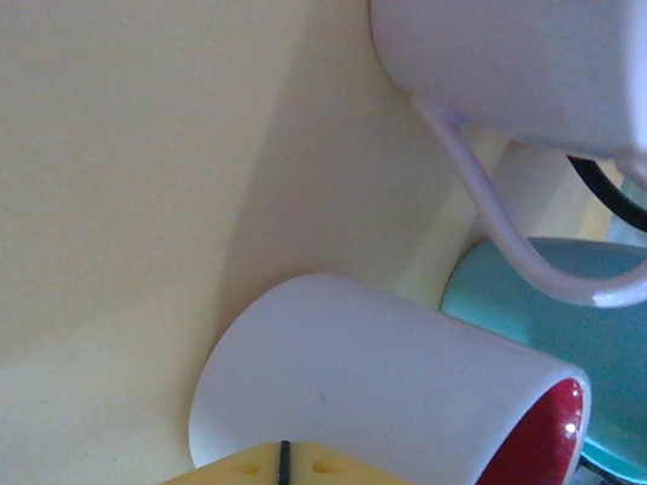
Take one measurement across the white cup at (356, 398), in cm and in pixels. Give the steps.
Actual size ≈ 11.4 cm
Edge pixels: (212, 354), (577, 465)
Size in the image = √((577 - 212)² + (465 - 354)²) = 382 px
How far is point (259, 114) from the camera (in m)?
0.12
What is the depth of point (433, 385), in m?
0.11
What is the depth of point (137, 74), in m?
0.10
